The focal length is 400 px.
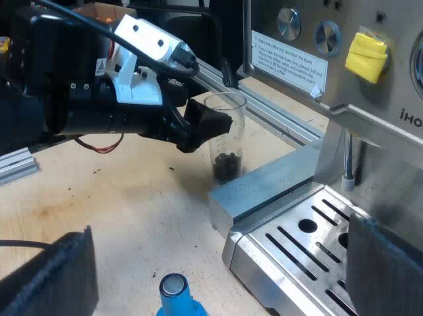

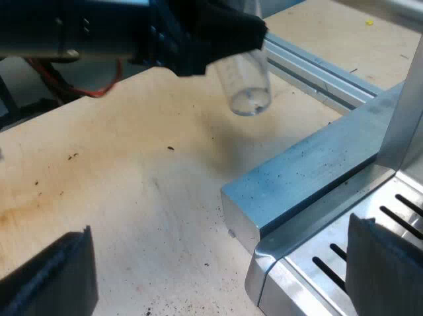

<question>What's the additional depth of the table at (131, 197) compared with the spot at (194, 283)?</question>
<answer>72 mm</answer>
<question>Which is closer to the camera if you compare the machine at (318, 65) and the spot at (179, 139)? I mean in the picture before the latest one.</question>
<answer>the machine at (318, 65)</answer>
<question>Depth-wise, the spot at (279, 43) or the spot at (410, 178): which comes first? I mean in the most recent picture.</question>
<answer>the spot at (410, 178)</answer>
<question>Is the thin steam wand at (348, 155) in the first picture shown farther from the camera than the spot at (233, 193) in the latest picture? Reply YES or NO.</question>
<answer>YES</answer>
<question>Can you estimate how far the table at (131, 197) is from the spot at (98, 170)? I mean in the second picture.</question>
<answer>59 mm</answer>
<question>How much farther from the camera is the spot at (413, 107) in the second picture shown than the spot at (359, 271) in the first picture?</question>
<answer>162 mm</answer>
